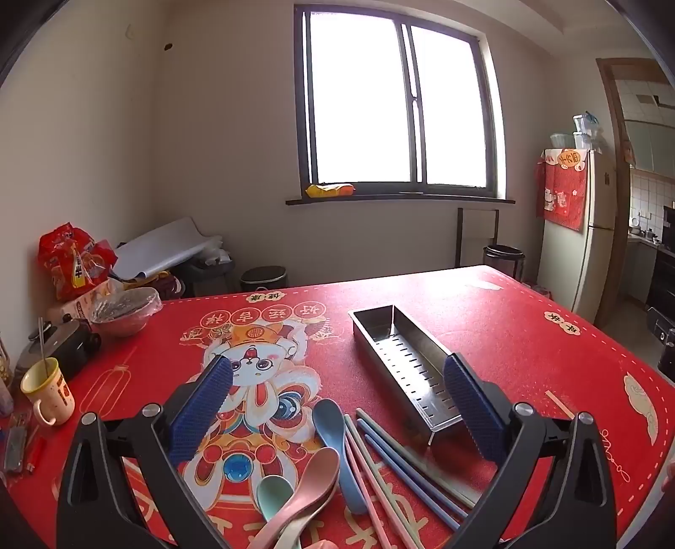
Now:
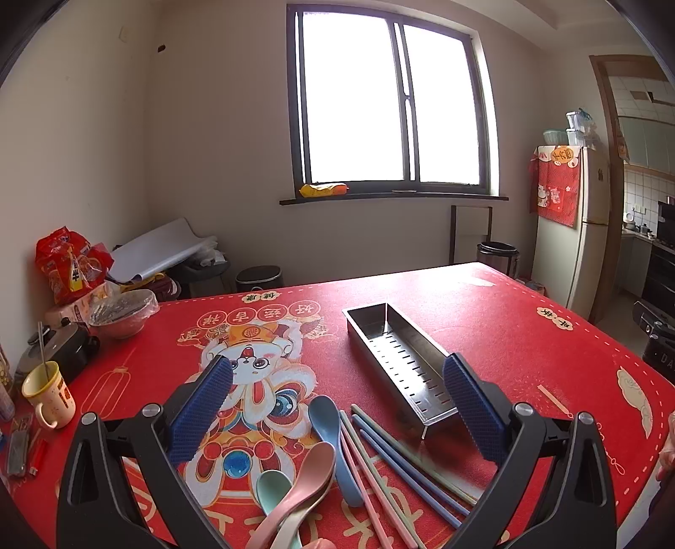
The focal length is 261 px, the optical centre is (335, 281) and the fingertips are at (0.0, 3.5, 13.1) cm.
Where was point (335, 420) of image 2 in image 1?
[340, 424]
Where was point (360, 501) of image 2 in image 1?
[363, 508]
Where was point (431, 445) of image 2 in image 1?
[437, 452]
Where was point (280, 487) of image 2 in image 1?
[281, 493]
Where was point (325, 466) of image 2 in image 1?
[329, 472]
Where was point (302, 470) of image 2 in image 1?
[304, 476]
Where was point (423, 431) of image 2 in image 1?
[430, 437]
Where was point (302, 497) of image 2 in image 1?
[304, 504]
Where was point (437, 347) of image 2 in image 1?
[444, 350]
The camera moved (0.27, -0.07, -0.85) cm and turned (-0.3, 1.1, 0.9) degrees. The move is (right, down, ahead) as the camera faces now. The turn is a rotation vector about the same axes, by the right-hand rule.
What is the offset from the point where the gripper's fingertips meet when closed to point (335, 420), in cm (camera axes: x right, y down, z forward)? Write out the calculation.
In image 1: (340, 424)
Lens distortion: too large to triangulate
Depth ≈ 26.9 cm
Right of the camera ≈ 0.0 cm
Down from the camera ≈ 16.0 cm
From the fingertips = (right, down, depth) − fingertips = (0.0, 16.0, 26.9) − (0.0, 3.5, 13.1) = (0.0, 12.5, 13.8) cm
Would closing now pinch that exact spot? no
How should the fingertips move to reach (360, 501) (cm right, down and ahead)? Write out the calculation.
In image 1: (363, 508)
Lens distortion: too large to triangulate
Depth ≈ 17.6 cm
Right of the camera ≈ 2.3 cm
Down from the camera ≈ 20.3 cm
From the fingertips = (right, down, depth) − fingertips = (2.3, 20.3, 17.6) − (0.0, 3.5, 13.1) = (2.3, 16.8, 4.5) cm
Would closing now pinch that exact spot? no
